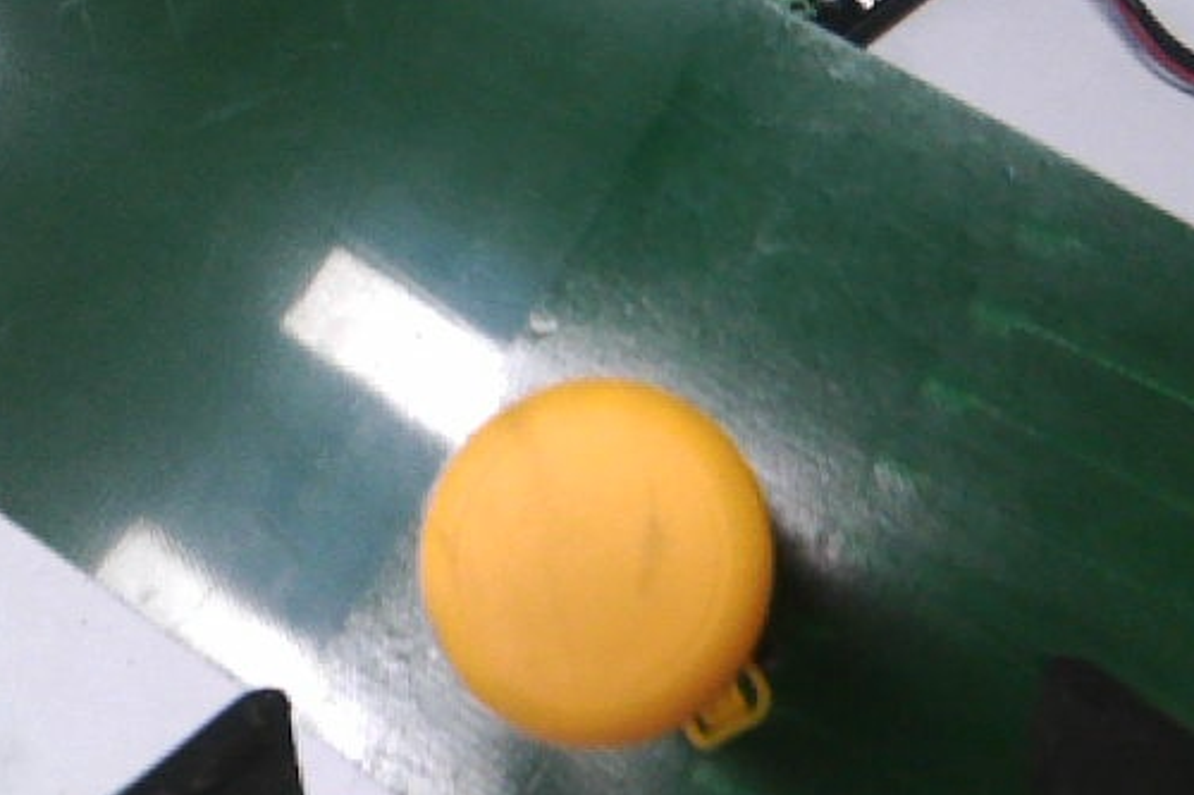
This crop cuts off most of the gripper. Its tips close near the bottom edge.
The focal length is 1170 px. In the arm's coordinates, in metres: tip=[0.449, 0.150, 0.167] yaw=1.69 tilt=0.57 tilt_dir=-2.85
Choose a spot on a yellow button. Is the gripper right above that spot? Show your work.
Yellow button: at (595, 531)
Spot straight below the gripper: (732, 737)
Gap right in the image: about -0.009 m
Gap up in the image: about 0.024 m
Image right, in the arm's axes = (cos(yaw), sin(yaw)) = (cos(1.69), sin(1.69)) = (-0.119, 0.993)
Image up, in the arm's axes = (-sin(yaw), cos(yaw)) = (-0.993, -0.119)
Move = gap right * image right + gap up * image up = -0.009 * (-0.119, 0.993) + 0.024 * (-0.993, -0.119) = (-0.023, -0.012) m
Target = tip + move = (0.449, 0.150) + (-0.023, -0.012) = (0.426, 0.138) m
Distance to move = sqrt((-0.023)^2 + (-0.012)^2) = 0.026 m
Lined up (within 0.02 m)? 0.026 >= 0.02, so no
